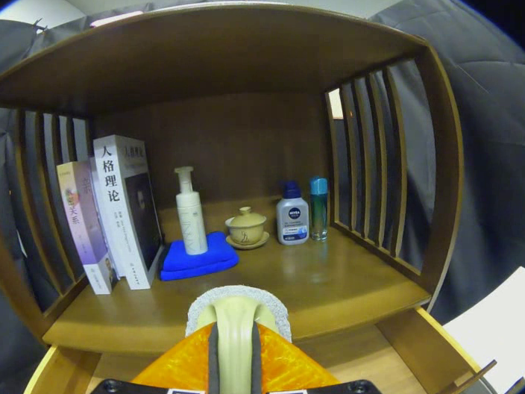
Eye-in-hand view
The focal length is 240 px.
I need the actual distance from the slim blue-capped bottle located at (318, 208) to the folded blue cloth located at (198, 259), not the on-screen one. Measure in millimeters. 259 millimeters
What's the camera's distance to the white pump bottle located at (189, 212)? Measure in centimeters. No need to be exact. 43 centimeters
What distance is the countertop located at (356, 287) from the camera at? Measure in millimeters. 311 millimeters
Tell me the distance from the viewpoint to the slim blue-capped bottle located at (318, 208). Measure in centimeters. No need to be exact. 47 centimeters
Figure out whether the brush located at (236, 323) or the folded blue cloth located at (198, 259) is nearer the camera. the brush
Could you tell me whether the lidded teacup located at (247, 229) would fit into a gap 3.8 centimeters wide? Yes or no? no
